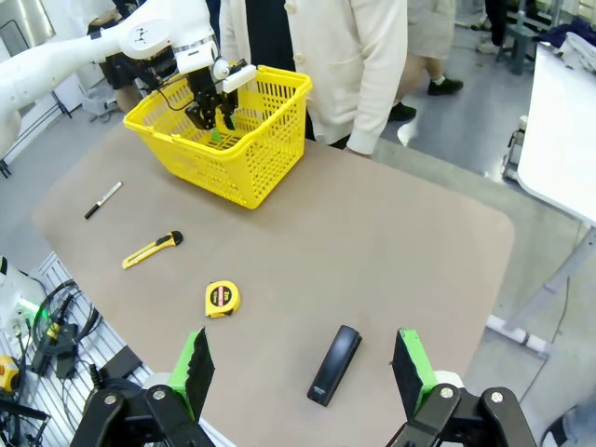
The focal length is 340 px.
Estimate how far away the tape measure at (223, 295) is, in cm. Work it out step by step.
Real size: about 6.0 cm
Endpoints: (223, 281), (223, 316)
Apparent size = 316 - 281 = 35 px
Depth = focal length * real size / apparent size = 340 * 6.0 / 35 = 58.3 cm
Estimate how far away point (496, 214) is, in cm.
58.1
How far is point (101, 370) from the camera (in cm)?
64.7
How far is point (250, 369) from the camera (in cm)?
49.0
